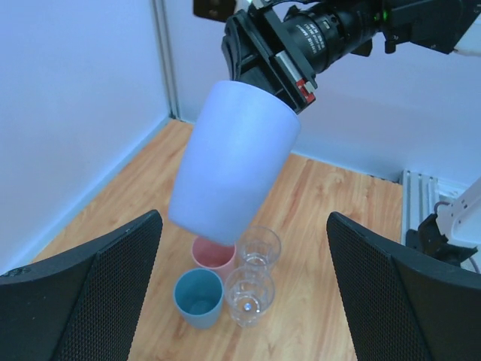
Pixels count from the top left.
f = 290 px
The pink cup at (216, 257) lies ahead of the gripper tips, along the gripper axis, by 6.9 inches.
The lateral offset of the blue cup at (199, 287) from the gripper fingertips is 3.1 inches left.
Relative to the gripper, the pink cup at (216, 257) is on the left.
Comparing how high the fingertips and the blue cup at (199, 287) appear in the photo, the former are higher.
